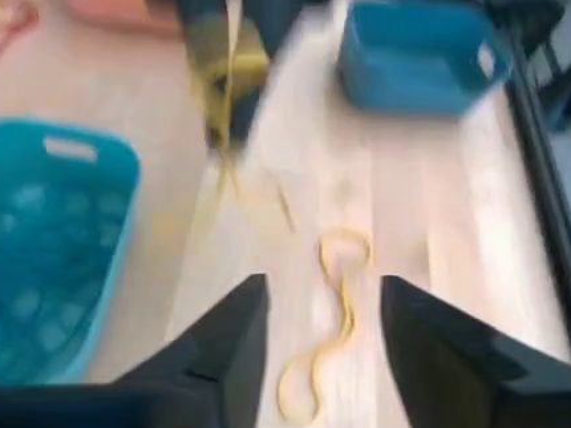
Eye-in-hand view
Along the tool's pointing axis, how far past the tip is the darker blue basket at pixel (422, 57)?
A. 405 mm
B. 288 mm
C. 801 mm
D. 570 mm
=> A
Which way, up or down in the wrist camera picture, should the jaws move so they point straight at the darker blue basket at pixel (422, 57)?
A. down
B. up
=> B
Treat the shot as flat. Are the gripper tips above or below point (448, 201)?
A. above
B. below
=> B
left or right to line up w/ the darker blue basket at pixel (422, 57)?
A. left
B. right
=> B
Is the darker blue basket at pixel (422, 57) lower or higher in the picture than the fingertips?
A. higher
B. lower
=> A
